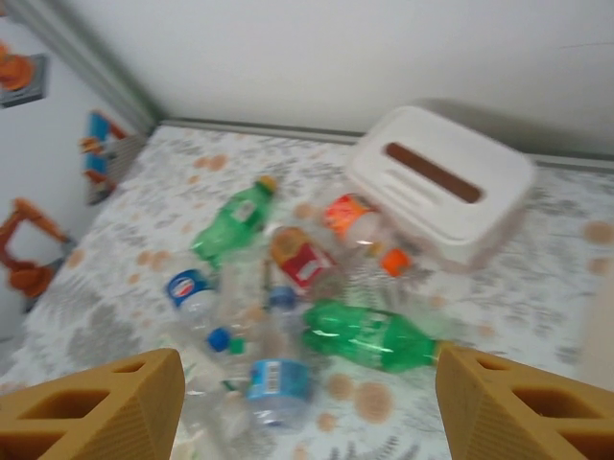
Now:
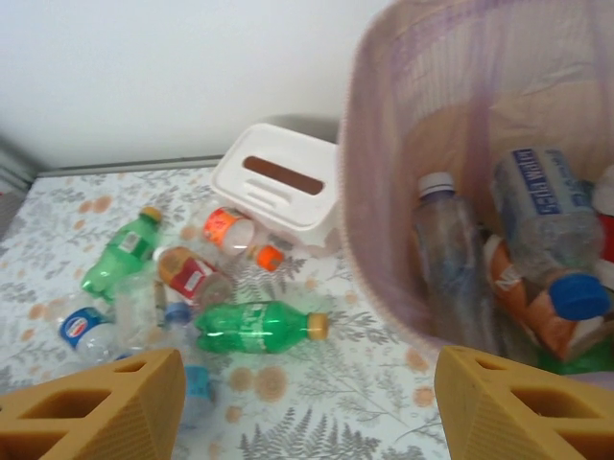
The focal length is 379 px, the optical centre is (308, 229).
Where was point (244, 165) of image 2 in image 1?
[386, 152]
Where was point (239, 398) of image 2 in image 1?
[335, 406]
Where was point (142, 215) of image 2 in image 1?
[258, 183]
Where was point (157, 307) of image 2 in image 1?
[264, 287]
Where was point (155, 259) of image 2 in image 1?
[267, 234]
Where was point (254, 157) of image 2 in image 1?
[401, 145]
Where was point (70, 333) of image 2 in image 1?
[176, 291]
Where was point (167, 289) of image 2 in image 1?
[274, 270]
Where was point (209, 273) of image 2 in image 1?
[327, 266]
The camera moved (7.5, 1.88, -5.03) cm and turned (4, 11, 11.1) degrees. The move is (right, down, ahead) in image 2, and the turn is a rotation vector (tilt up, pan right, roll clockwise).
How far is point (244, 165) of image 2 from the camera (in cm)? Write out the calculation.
In image 1: (386, 152)
Lens distortion: small
With the camera's turn undone = (386, 152) rotated by (-4, -11, -11.1) degrees = (299, 174)
Disparity in x = 299 - 244 = 55 px
Pixels from centre = 299 - 308 = -9 px
Depth = (focal length * move right - pixels from centre * move ahead) / disparity = (379 * 7.5 - (-9) * (-5.03)) / 55 = (2842.5 - 45.27) / 55 = 2797.23 / 55 = 50.9 cm
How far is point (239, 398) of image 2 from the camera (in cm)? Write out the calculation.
In image 1: (335, 406)
Lens distortion: small
With the camera's turn undone = (335, 406) rotated by (-4, -11, -11.1) degrees = (300, 437)
Disparity in x = 300 - 239 = 61 px
Pixels from centre = 300 - 308 = -8 px
Depth = (focal length * move right - pixels from centre * move ahead) / disparity = (379 * 7.5 - (-8) * (-5.03)) / 61 = (2842.5 - 40.24) / 61 = 2802.26 / 61 = 45.9 cm
